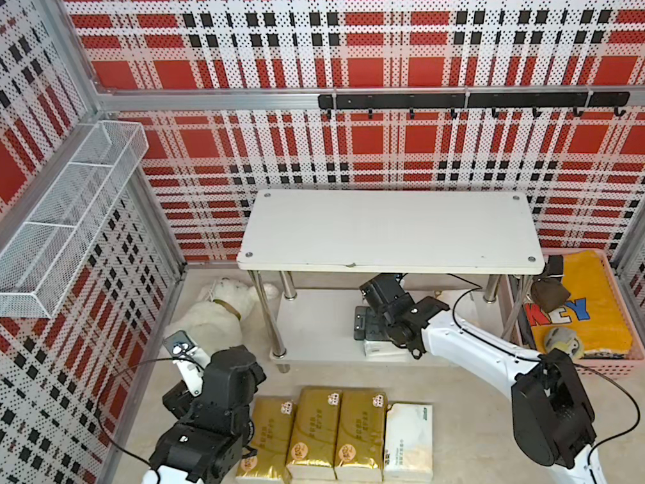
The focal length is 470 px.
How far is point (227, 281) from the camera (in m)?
1.070
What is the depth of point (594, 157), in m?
1.050
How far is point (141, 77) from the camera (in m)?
0.895
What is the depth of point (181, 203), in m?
1.140
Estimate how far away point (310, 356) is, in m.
0.962
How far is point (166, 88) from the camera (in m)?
0.918
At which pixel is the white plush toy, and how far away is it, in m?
(215, 324), 0.994 m
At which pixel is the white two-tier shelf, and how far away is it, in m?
(468, 266), 0.751 m
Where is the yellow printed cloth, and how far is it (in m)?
(594, 308), 1.041 m
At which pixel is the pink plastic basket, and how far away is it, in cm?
(579, 305), 105.0 cm
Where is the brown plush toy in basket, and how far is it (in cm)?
(548, 292), 104.7 cm
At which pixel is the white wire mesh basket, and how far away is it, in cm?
(32, 276), 69.8 cm
